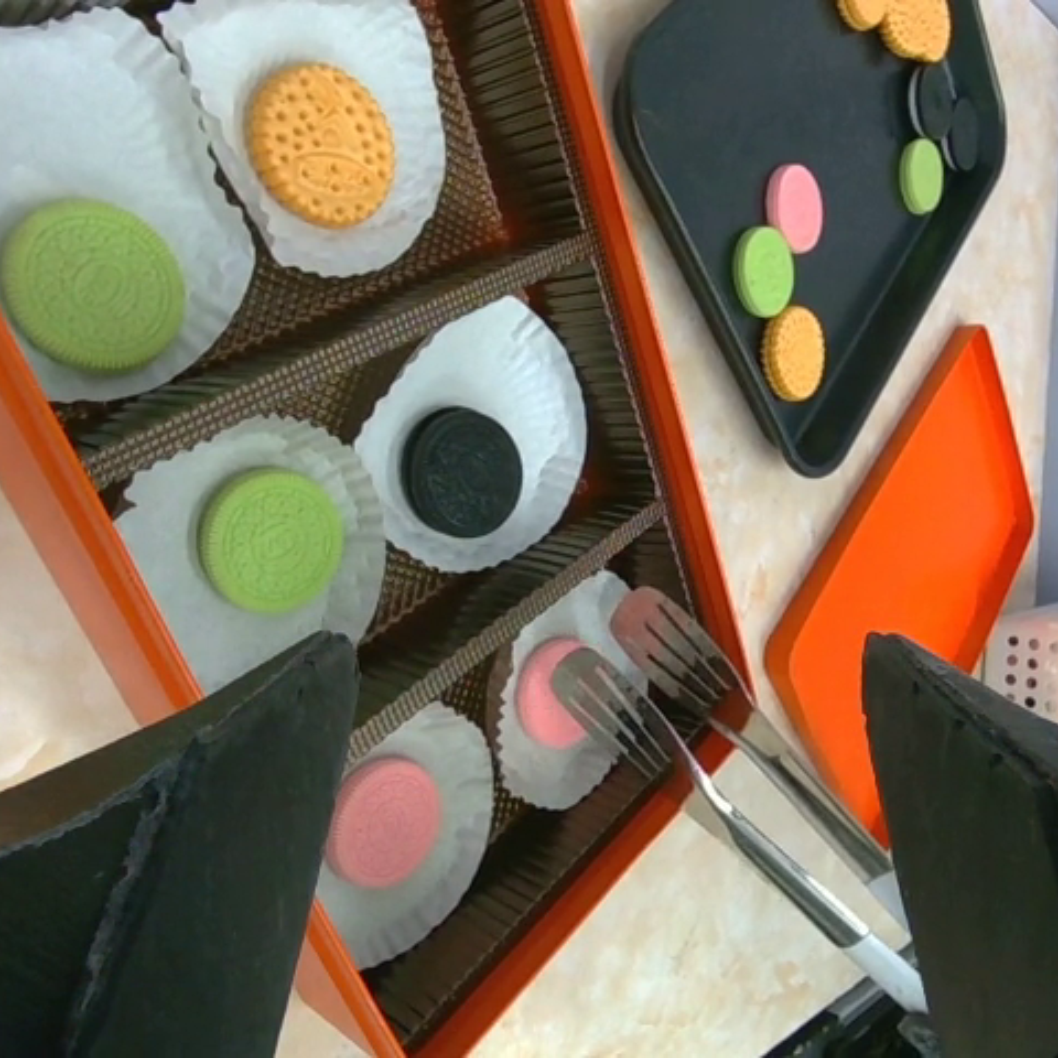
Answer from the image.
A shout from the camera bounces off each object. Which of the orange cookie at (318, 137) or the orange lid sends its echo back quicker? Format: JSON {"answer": "the orange cookie"}
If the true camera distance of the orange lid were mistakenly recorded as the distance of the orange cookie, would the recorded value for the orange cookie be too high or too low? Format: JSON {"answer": "too high"}
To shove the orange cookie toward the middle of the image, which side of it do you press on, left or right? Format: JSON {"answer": "left"}
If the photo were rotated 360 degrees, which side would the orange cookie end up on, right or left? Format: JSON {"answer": "left"}
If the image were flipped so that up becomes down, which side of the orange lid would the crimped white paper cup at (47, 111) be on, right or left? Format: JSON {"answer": "left"}
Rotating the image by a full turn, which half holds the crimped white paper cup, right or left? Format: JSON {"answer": "left"}
